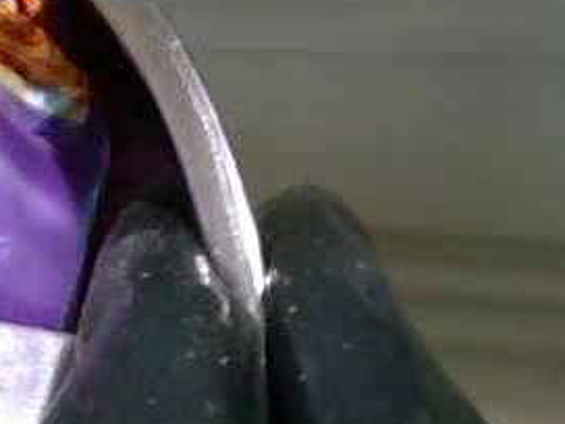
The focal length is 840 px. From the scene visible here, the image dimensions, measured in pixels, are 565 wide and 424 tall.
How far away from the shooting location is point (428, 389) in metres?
0.065

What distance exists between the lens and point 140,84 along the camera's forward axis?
0.109 m

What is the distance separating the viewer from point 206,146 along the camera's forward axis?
3.46 inches

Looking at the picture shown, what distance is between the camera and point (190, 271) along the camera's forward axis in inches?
2.94

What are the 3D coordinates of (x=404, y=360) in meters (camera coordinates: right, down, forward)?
(0.009, 0.011, 0.066)

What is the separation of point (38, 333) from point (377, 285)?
43 mm

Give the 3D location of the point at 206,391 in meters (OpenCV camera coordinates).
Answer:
(-0.006, 0.013, 0.061)

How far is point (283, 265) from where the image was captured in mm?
76

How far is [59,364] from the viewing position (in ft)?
0.311

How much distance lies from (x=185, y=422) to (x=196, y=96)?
0.141 ft

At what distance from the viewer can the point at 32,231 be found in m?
0.101

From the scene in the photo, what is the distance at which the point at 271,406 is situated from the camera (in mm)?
66

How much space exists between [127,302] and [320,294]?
16 millimetres

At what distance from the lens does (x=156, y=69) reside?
9.4 cm

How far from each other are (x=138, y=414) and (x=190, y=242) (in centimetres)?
2.5

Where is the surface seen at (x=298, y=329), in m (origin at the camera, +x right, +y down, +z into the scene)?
(0.001, 0.009, 0.068)
